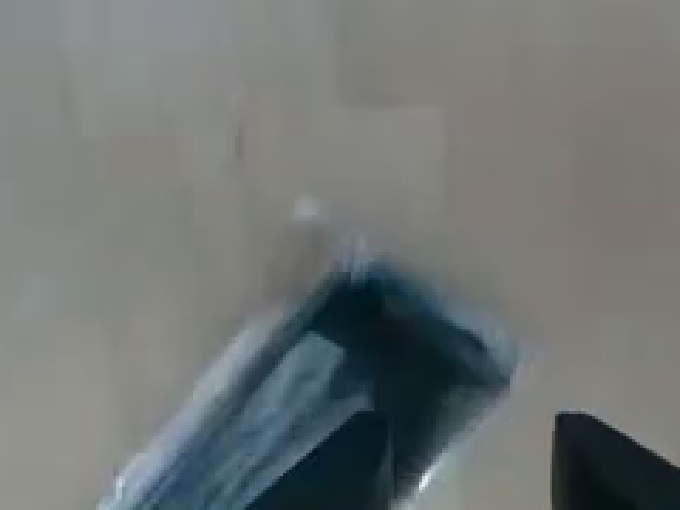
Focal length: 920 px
Q: Quick one: depth of the point at <228, 253> (cm)?
A: It's about 12.3 cm away.
Q: Tell me how far it is between the point at <43, 97> and the point at <307, 276>. [cm]
A: I get 4.0 cm.
Q: Measure the point at <675, 324> to the point at <117, 236>, straight line. [cm]
A: Best guess: 7.6 cm.
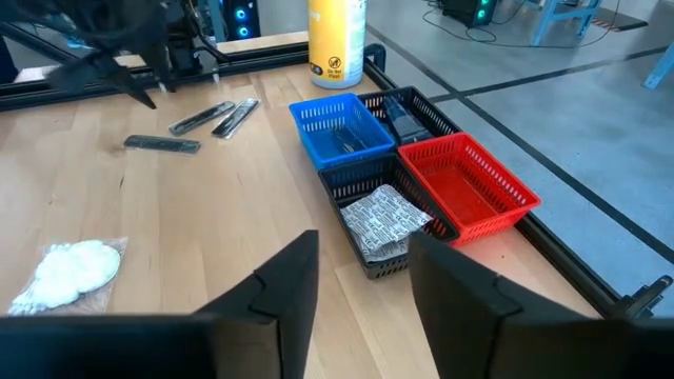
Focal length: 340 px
Q: Quick one: depth of the point at <633, 95> (cm)?
A: It's about 230.1 cm away.
Q: Tell me how far it is between the point at <479, 260> and the point at <331, 314>. [cm]
A: I get 18.5 cm.
Q: Measure the point at <355, 66> to the point at <418, 133>, straight line. [cm]
A: Best guess: 23.8 cm.
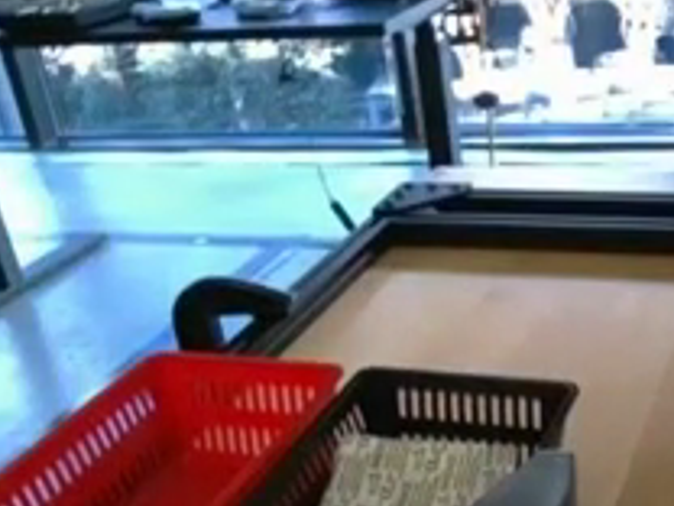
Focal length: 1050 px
Q: Quick one: depth of the point at <646, 452> (cm)?
A: It's about 49.9 cm away.
Q: Tell me how far it is between the point at <390, 131> and the point at <523, 43>. [cm]
A: I get 56.2 cm.
Q: Measure the point at <85, 102> to the point at <646, 452>, straight line. [cm]
A: Best guess: 365.4 cm.
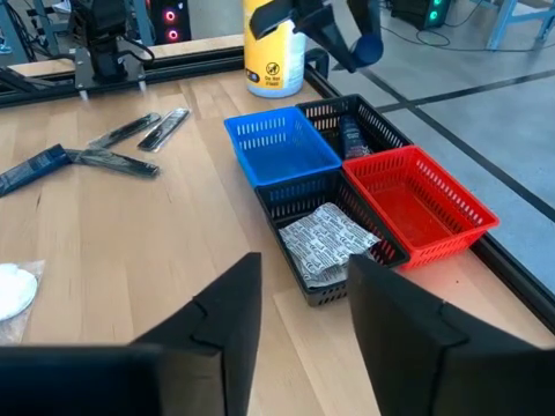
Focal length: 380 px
Q: Quick one: depth of the point at <435, 105> (cm)?
A: It's about 234.0 cm away.
Q: Tell me how far it is between the point at <491, 238> and the point at <186, 310>. [cm]
A: I get 44.3 cm.
Q: Measure the point at <116, 109> to the point at <391, 224>, straight line. [cm]
A: Best guess: 52.4 cm.
